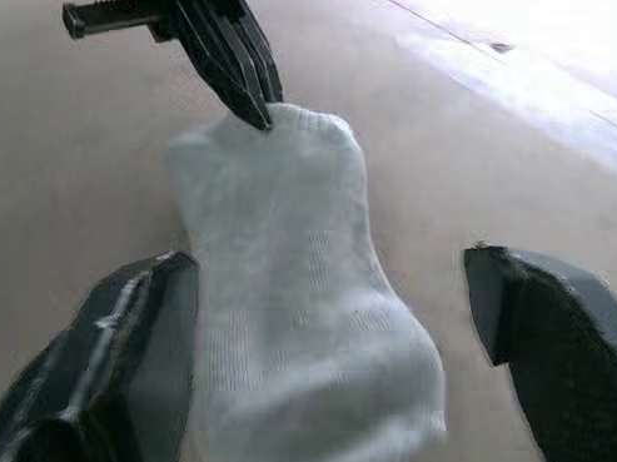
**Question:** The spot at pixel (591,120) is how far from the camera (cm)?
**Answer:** About 23.9 cm.

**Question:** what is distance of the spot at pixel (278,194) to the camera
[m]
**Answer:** About 0.199 m.

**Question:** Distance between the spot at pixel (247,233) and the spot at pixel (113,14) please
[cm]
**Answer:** About 11.3 cm.

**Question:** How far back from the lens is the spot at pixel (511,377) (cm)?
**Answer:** About 9.1 cm.

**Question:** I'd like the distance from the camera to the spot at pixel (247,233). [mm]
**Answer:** About 193 mm.

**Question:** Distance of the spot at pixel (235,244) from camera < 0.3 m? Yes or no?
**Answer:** Yes.

